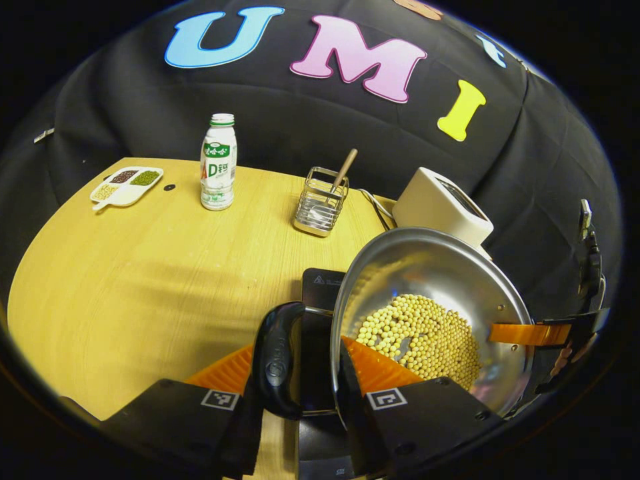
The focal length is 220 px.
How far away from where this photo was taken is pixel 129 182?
32.2 cm

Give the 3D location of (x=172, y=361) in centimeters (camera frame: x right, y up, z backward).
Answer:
(-16.1, -15.4, -15.7)

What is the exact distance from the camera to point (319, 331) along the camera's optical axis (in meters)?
0.178

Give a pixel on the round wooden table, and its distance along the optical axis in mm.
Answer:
(141,280), 215 mm

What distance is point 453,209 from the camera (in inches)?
12.50

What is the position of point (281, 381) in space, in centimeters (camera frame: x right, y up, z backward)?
(-1.7, -7.5, -7.8)

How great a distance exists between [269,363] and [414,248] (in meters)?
0.191

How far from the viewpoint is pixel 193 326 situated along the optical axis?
0.203m

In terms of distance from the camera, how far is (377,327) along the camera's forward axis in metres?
0.196

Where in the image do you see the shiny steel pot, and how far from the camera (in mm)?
(435,280), 240 mm

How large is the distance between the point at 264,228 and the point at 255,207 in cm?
7.2

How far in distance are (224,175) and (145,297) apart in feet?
0.843

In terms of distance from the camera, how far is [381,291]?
216 millimetres

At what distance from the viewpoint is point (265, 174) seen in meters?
0.540

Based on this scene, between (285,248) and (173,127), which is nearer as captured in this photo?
(285,248)

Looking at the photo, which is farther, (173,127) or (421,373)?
(173,127)

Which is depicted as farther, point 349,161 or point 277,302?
point 349,161

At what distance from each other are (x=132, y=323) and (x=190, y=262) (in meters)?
0.137

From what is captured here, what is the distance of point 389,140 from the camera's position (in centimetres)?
58.0
